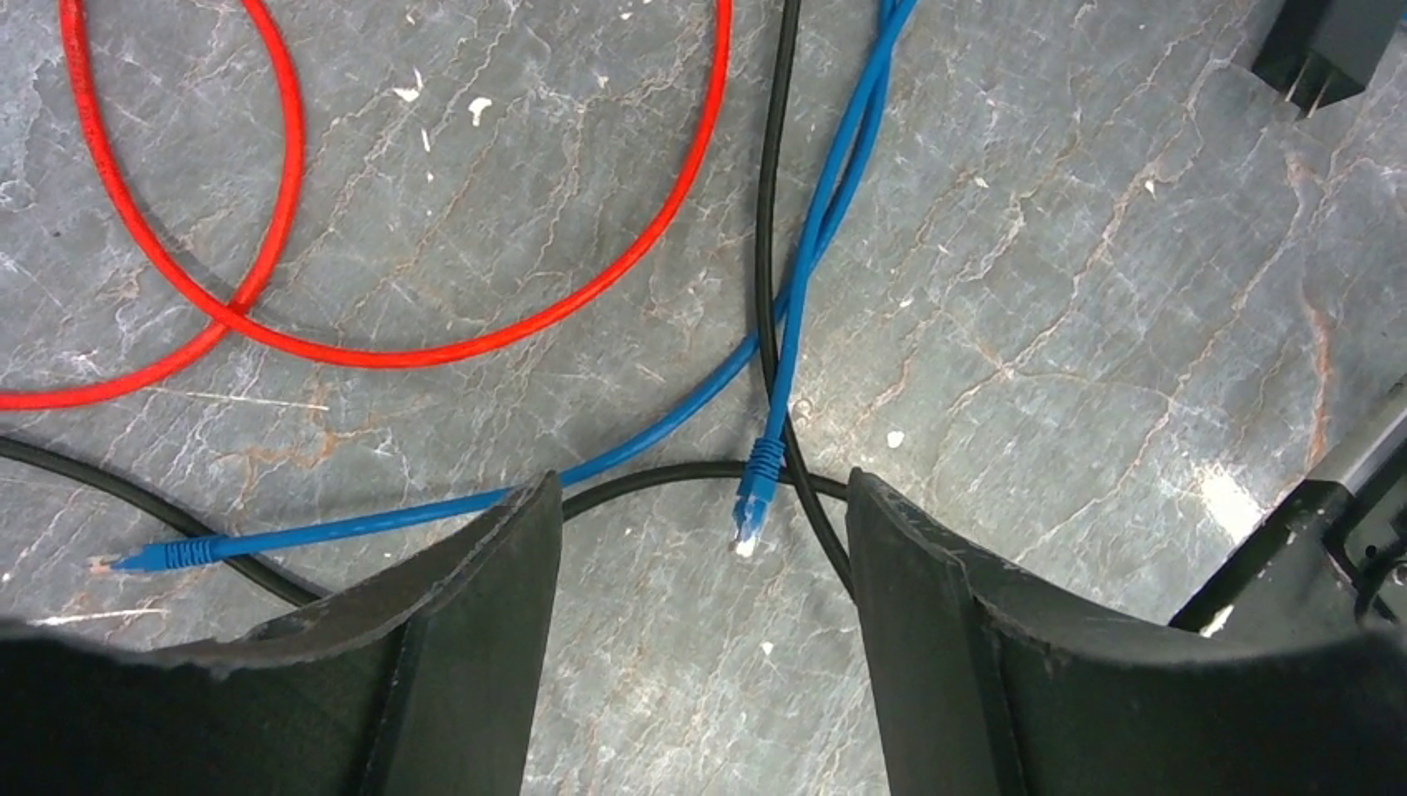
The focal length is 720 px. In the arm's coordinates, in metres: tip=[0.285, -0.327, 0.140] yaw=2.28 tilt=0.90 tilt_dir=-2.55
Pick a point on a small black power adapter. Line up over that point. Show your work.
Small black power adapter: at (1326, 73)
Spot straight below the gripper: (660, 451)
Offset right in the picture ≈ 0.275 m
Offset up in the picture ≈ 0.154 m
Picture right, in the arm's axes = (cos(yaw), sin(yaw)) = (cos(2.28), sin(2.28)) = (-0.651, 0.759)
Picture up, in the arm's axes = (-sin(yaw), cos(yaw)) = (-0.759, -0.651)
Move = offset right * picture right + offset up * picture up = 0.275 * (-0.651, 0.759) + 0.154 * (-0.759, -0.651) = (-0.296, 0.108) m
Goal = tip + move = (0.285, -0.327) + (-0.296, 0.108) = (-0.011, -0.219) m
Distance to move = sqrt((-0.296)^2 + 0.108^2) = 0.315 m
Lined up before the move (within 0.02 m)? 0.315 >= 0.02, so no
